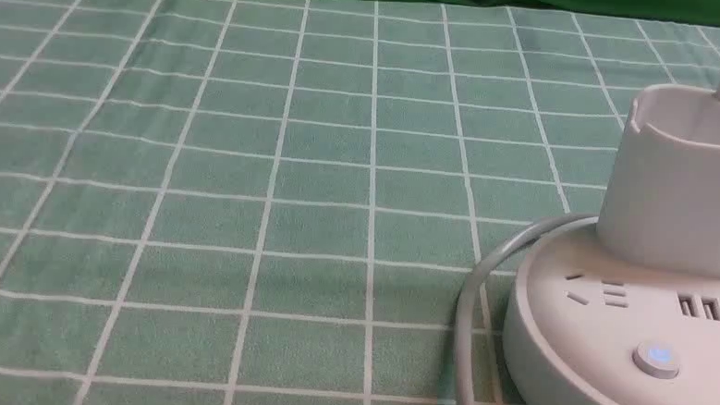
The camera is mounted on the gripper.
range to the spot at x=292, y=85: 50.2 centimetres
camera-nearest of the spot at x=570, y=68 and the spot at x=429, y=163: The spot at x=429, y=163
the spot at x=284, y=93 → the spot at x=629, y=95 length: 21.7 centimetres
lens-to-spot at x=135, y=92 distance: 47.9 centimetres
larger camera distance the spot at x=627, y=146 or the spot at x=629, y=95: The spot at x=629, y=95
